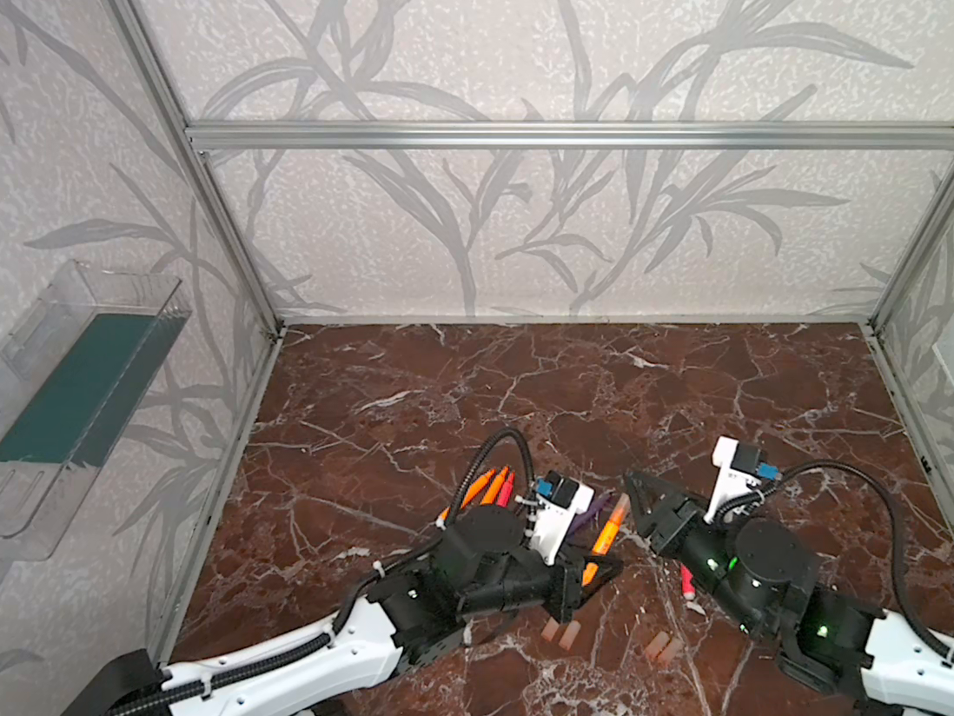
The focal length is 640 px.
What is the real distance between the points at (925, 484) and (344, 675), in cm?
91.6
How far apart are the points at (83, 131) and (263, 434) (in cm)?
50.1
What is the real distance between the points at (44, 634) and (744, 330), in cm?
114.0
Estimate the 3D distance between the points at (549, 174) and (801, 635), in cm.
76.5
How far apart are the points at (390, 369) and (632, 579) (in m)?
0.570
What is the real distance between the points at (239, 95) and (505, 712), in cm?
92.9
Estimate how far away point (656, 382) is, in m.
1.151
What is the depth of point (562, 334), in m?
1.223
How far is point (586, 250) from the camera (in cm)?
116.1
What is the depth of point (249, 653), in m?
0.486
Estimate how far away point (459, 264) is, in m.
1.186
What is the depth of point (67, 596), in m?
0.763
